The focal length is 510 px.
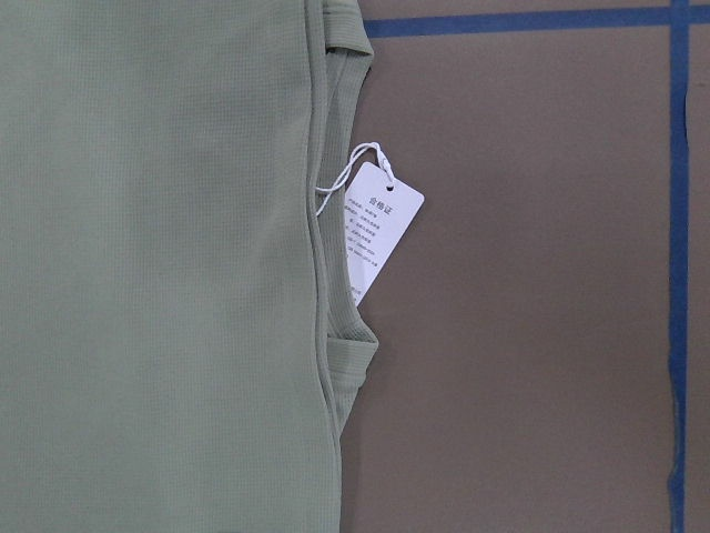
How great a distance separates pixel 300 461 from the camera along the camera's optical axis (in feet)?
0.96

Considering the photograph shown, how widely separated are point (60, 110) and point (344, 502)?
0.907 feet

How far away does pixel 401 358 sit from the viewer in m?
0.29

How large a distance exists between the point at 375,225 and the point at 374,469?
138 millimetres

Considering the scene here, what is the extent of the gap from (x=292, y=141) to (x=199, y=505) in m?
0.21

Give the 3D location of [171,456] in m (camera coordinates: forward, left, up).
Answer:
(0.295, 0.106, -0.110)

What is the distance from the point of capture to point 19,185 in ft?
0.97

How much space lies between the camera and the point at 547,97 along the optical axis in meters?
0.28

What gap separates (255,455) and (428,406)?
0.336 ft

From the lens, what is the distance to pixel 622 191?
0.919 ft

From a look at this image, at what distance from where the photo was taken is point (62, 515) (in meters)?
0.30

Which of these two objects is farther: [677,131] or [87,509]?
[87,509]

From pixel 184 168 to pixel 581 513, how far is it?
0.29 metres

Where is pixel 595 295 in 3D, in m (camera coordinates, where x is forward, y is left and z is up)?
(0.282, -0.131, -0.017)

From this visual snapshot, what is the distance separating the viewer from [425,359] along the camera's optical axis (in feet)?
0.95

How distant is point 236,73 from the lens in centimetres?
28.6

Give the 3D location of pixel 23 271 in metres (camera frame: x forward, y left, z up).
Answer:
(0.297, 0.193, -0.004)

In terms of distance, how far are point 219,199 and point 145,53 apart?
92 mm

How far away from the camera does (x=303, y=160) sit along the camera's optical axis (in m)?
0.29

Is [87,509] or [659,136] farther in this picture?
[87,509]
